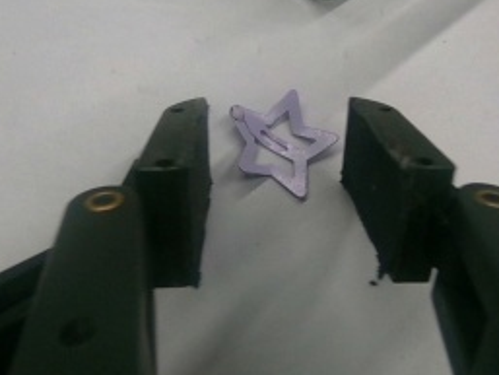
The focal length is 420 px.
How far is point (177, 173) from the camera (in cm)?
7.2
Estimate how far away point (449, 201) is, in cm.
7.2
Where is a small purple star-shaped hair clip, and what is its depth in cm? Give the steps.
Location: (255, 123)
Endpoints: (231, 109), (313, 156)
Span in pixels = √((313 - 231)² + (156 - 109)²) = 95 px
Physical span ≈ 2.7 cm
Distance = focal length × physical span / span in pixels = 420 × 2.7 / 95 = 11.9 cm
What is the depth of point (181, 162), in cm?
7.4
